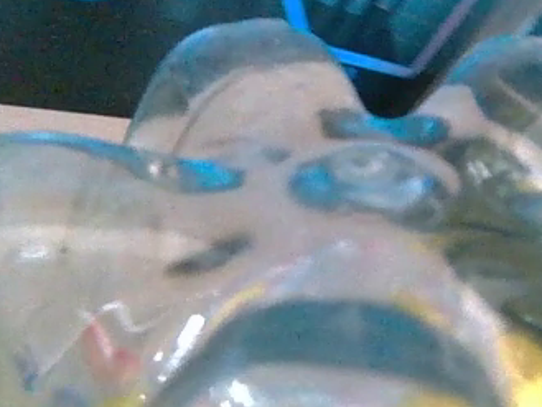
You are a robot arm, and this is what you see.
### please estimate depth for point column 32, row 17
63.4 centimeters

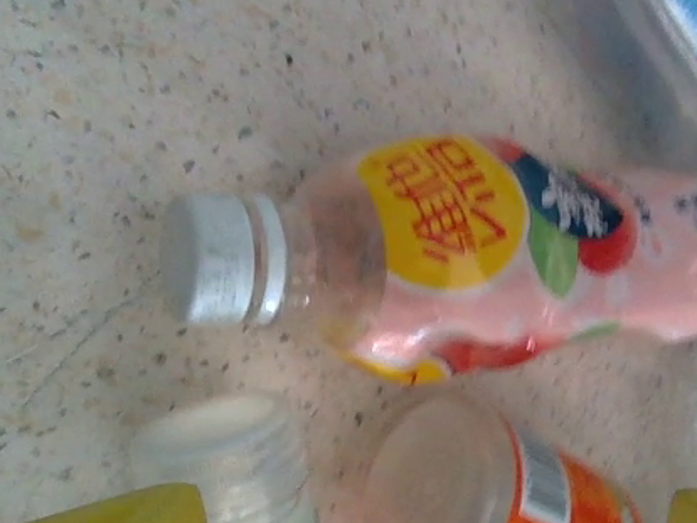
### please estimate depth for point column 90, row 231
17.6 centimeters

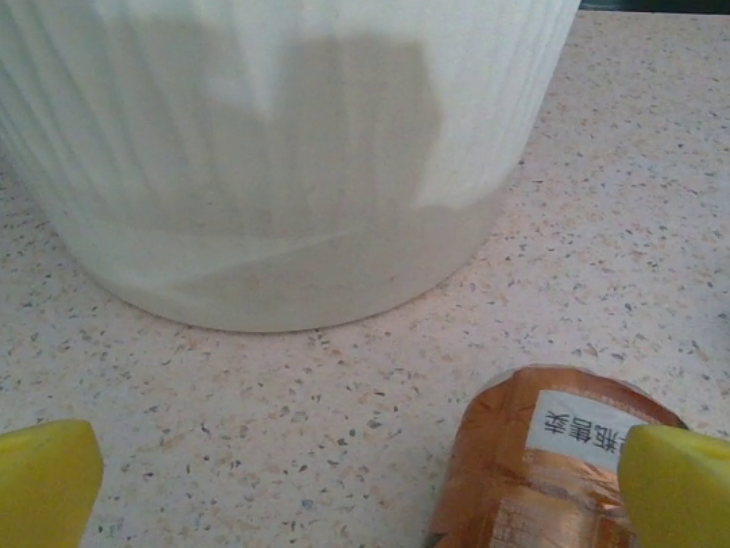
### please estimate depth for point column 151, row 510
15.4 centimeters

